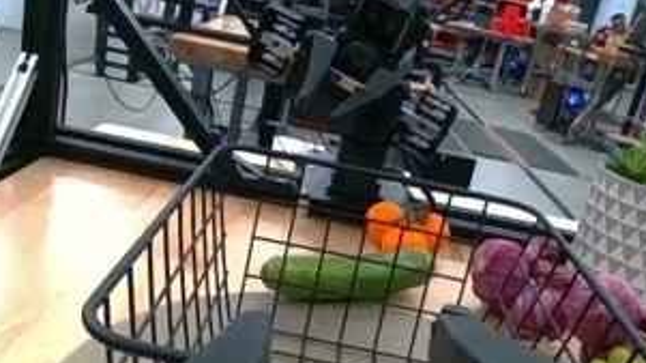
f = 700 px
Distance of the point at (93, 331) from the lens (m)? 0.214 m
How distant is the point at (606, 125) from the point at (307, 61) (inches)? 215.6 in
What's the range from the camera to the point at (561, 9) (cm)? 564.2 cm
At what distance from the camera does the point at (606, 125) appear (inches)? 220.3 in
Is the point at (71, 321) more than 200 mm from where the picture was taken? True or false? true
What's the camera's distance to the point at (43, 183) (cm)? 68.5 cm
